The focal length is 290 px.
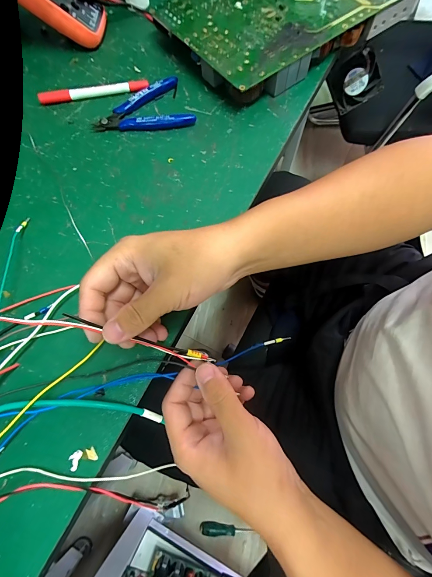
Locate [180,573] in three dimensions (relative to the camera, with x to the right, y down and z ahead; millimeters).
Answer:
(-77, 612, 620)

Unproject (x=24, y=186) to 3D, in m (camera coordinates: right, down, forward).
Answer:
(-0.221, -0.117, 0.332)

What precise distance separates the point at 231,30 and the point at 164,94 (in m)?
0.112

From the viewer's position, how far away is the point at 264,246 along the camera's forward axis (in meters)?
0.229

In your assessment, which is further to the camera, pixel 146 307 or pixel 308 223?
pixel 308 223

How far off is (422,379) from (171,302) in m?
0.242

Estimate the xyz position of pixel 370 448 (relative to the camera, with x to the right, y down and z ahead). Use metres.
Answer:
(0.167, 0.174, 0.312)

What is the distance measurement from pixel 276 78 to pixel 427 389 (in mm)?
372

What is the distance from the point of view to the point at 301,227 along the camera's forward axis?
0.767ft

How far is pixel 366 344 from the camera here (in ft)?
1.118

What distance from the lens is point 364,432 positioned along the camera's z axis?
0.317 m

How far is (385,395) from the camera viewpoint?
0.296 m

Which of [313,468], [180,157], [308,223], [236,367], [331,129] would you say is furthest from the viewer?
[331,129]

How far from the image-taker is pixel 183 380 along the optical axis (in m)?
0.241

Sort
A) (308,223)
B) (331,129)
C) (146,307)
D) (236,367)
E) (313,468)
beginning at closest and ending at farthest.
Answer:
(146,307) → (308,223) → (313,468) → (236,367) → (331,129)

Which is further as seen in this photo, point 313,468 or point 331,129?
point 331,129

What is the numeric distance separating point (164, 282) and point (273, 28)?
37.1 cm

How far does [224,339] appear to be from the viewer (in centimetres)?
103.5

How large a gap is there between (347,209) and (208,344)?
0.835 m

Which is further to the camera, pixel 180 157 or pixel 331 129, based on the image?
pixel 331 129

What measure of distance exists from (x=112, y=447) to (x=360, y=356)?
0.282 m

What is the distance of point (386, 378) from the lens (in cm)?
30.1

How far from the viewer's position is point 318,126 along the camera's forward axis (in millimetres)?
1362
